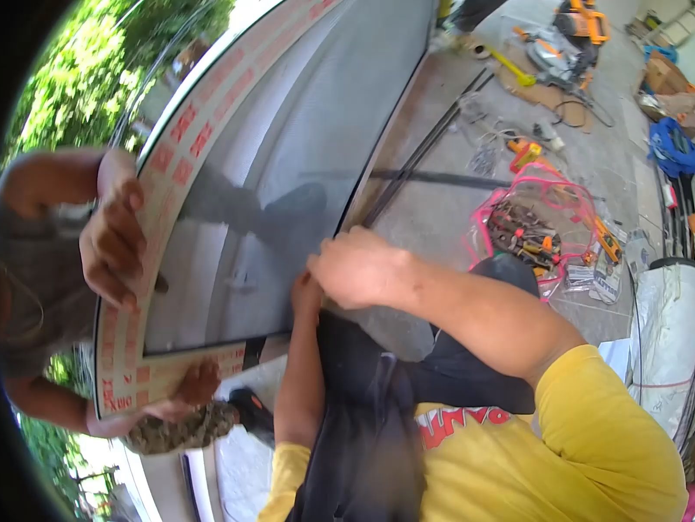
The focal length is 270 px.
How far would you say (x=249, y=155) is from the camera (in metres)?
0.856

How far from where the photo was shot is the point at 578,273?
59.2 centimetres

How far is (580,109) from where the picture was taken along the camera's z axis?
662 mm

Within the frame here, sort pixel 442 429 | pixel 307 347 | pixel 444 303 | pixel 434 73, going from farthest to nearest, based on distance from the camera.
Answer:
pixel 434 73
pixel 307 347
pixel 442 429
pixel 444 303

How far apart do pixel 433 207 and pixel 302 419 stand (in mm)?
656

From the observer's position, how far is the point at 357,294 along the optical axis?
26.5 centimetres

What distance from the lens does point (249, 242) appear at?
842 millimetres

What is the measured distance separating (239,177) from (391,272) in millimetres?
790

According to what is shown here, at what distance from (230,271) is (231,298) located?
8.7 cm

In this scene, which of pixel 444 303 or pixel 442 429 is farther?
pixel 442 429

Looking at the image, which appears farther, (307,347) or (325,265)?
(307,347)

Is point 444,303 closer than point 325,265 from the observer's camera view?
Yes

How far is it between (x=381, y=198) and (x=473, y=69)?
708 millimetres

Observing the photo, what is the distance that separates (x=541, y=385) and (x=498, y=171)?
0.728 metres

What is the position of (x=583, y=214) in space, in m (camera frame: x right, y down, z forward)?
(0.625, -0.132, 0.501)

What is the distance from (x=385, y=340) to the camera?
706 mm

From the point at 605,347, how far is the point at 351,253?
908 mm

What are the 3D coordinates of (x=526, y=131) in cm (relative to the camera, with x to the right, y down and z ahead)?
(60.7, -46.9, 70.3)

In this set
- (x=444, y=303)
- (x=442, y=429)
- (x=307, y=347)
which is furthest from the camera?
(x=307, y=347)

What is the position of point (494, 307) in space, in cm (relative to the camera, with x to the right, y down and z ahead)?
(14.2, 4.5, 22.9)

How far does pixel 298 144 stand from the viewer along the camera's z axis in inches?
35.47

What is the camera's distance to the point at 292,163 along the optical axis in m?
0.889

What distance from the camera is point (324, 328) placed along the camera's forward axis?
540 mm
